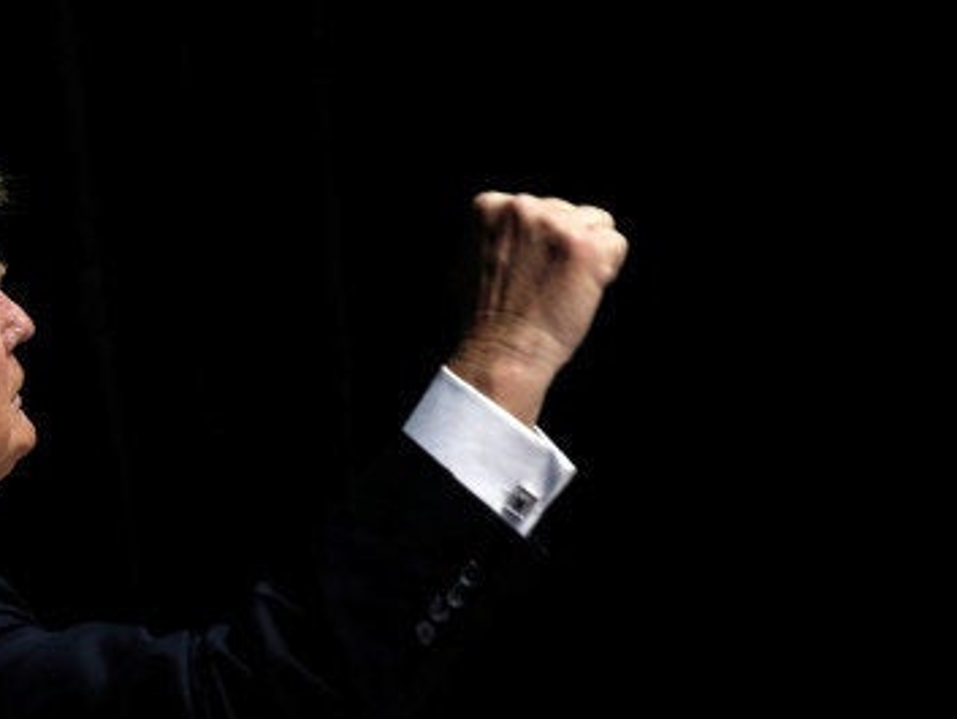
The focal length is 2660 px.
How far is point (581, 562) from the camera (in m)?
2.35
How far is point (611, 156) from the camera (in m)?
2.26
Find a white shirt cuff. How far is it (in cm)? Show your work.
Location: (489, 451)
Edge pixels: (424, 394), (551, 503)
Size in pixels = √((551 - 424)² + (503 - 394)²) = 167 px
True size ≈ 11.0 cm
Distance = focal length × true size / size in pixels = 2660 × 11.0 / 167 = 175.2 cm
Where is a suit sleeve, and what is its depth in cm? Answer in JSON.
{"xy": [223, 676], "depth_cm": 177.6}
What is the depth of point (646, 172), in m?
2.25
